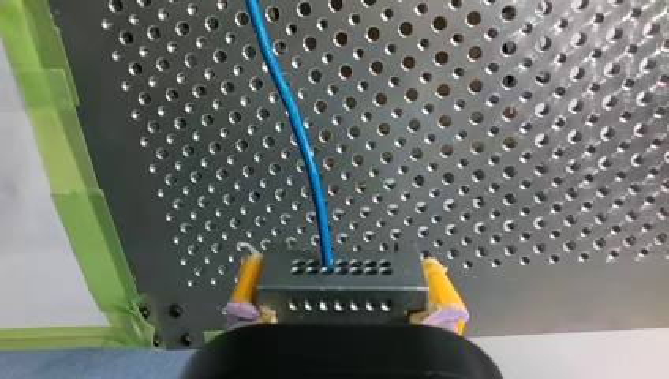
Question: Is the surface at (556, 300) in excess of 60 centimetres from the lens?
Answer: No.

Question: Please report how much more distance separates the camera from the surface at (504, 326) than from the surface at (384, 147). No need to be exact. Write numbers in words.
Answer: Five centimetres.

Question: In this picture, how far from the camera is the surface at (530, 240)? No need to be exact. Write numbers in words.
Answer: Thirty-four centimetres.

